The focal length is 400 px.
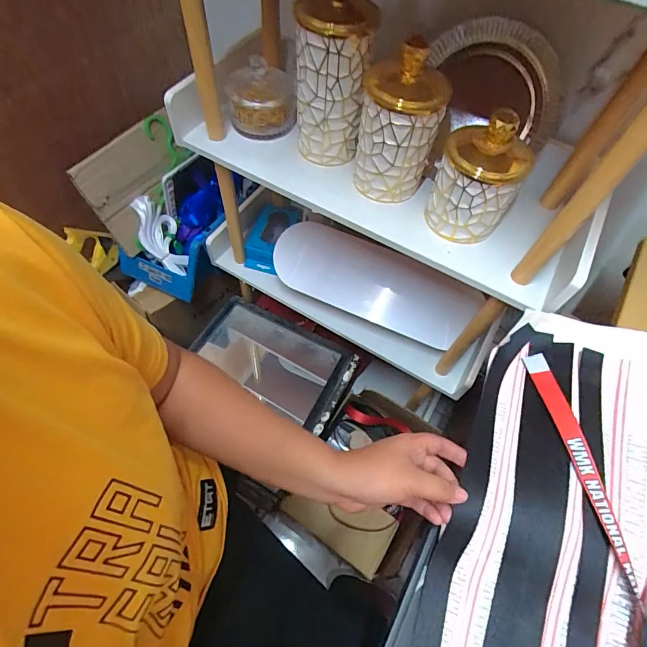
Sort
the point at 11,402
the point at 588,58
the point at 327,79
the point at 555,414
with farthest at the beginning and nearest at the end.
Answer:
the point at 588,58, the point at 327,79, the point at 555,414, the point at 11,402

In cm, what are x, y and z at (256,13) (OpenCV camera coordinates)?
(-11.0, -50.8, 65.6)

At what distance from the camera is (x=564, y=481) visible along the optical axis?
15.72 inches

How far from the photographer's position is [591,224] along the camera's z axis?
459 mm

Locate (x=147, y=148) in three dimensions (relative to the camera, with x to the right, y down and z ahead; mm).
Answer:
(-411, -409, 936)

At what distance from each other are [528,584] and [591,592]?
0.198 ft

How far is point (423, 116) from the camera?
0.48m

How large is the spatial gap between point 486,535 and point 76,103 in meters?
1.16

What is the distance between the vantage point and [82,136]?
937 millimetres

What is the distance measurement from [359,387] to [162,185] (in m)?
0.68

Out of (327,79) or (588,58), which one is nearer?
(327,79)

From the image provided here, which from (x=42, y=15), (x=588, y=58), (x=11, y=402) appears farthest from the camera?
(x=42, y=15)

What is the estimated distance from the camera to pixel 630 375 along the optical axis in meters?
0.45

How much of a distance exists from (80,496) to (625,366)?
534mm

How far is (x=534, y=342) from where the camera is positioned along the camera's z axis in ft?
1.60

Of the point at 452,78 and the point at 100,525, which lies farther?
the point at 452,78

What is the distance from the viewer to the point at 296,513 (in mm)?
865

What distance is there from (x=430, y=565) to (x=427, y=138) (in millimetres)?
476

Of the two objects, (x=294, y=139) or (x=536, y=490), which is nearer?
(x=536, y=490)

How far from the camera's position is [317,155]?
61.3cm

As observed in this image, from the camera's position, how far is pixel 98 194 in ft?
2.76

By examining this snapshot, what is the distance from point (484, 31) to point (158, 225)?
74.5 centimetres

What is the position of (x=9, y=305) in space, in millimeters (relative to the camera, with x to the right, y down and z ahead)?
(-152, -9, 194)
